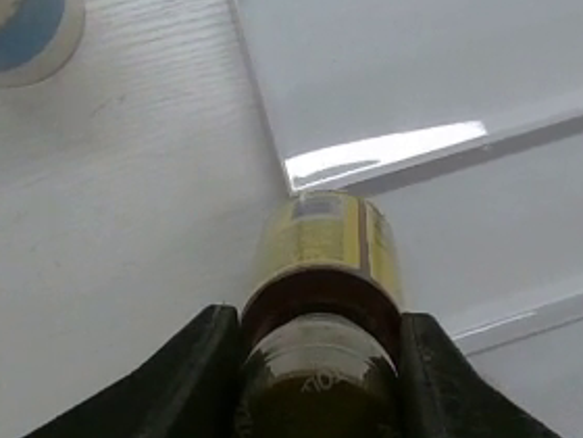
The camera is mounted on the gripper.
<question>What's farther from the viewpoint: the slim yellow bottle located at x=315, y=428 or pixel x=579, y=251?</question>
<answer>pixel x=579, y=251</answer>
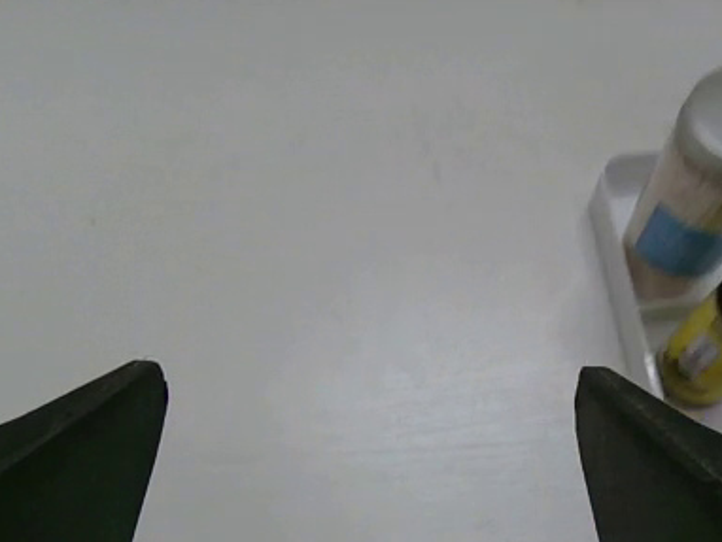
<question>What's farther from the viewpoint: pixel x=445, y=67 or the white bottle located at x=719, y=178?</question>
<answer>pixel x=445, y=67</answer>
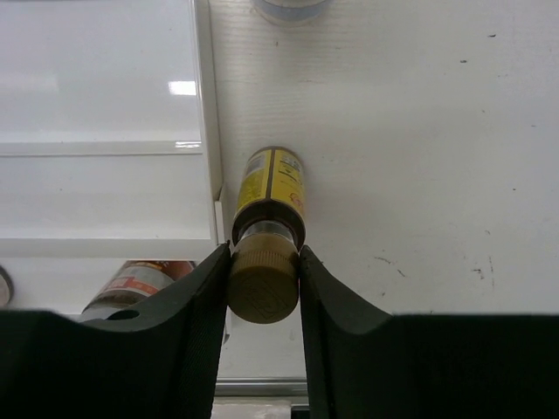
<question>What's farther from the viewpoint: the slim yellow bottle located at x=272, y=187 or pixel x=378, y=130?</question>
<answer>pixel x=378, y=130</answer>
